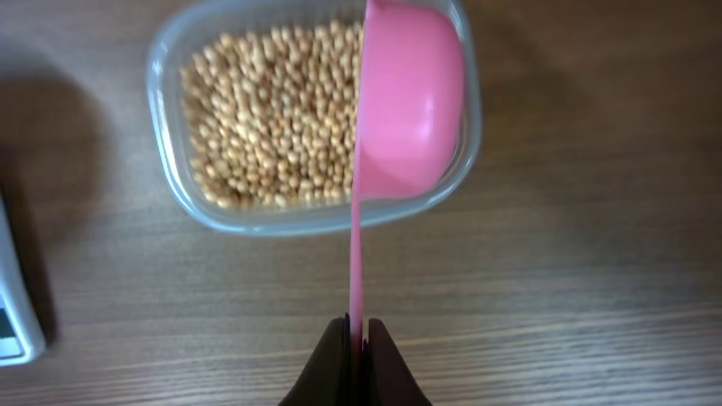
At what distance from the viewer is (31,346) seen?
0.265 m

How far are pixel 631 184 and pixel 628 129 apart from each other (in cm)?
3.7

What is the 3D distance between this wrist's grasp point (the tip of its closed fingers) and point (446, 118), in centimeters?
6.8

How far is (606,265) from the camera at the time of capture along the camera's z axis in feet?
0.818

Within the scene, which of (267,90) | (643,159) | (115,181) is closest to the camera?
(267,90)

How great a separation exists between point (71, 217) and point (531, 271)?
33.3cm

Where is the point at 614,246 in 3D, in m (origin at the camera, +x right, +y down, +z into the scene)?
(0.176, 0.030, 0.248)

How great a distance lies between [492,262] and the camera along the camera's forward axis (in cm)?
25.4

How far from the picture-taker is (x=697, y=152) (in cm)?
23.8

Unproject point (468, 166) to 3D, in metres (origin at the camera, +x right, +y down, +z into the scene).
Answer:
(0.053, -0.017, 0.175)

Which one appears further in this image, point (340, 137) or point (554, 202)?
point (554, 202)

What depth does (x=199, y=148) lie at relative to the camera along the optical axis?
19.1 cm

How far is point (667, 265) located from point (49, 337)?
454 millimetres

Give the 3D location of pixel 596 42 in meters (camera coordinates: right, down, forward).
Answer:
(0.154, -0.103, 0.234)

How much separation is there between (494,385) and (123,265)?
286 millimetres

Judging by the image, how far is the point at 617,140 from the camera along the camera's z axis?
24.0cm

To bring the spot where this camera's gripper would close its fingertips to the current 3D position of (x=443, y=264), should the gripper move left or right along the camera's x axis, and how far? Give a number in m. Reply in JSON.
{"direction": "right", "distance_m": 0.061}

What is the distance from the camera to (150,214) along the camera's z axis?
0.263 metres

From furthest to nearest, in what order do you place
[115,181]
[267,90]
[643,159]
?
[115,181]
[643,159]
[267,90]

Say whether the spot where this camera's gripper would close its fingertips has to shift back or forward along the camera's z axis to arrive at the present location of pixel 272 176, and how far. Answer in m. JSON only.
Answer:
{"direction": "forward", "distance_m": 0.107}

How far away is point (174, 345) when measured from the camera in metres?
0.273

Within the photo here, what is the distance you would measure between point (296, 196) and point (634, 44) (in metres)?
0.236

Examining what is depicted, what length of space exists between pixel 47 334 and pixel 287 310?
0.188m

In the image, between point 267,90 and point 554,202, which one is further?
point 554,202

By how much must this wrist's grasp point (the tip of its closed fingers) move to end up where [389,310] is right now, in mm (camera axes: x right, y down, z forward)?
(23, 43, 167)

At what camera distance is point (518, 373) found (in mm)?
262

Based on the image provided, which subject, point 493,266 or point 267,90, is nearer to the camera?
point 267,90
